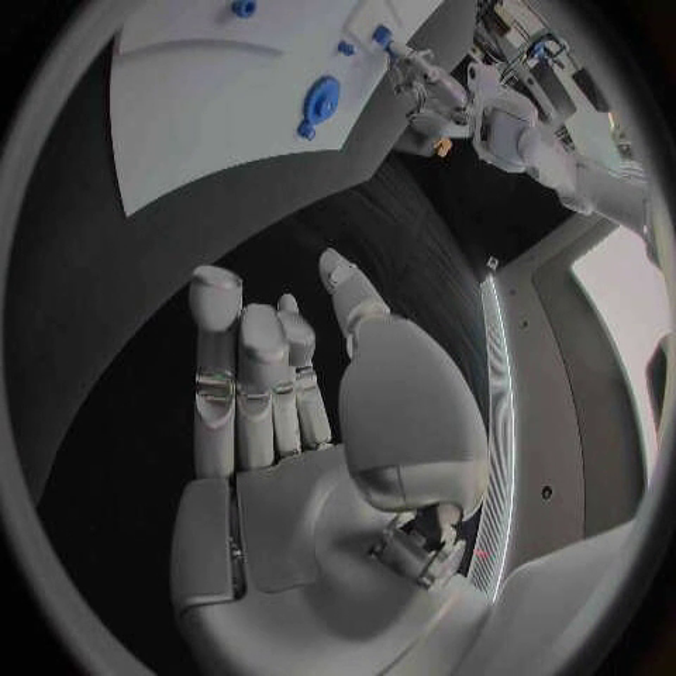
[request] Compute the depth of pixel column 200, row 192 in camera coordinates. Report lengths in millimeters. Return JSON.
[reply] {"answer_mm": 157}
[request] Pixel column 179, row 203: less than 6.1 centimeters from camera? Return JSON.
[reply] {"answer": false}
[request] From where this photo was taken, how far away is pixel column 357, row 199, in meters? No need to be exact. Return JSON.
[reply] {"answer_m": 1.38}
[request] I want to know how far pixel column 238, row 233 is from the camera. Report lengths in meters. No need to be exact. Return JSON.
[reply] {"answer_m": 0.29}
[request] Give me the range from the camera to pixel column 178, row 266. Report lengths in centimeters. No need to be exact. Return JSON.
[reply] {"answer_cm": 20}
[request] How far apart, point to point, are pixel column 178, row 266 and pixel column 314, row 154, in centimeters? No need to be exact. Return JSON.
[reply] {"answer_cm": 28}
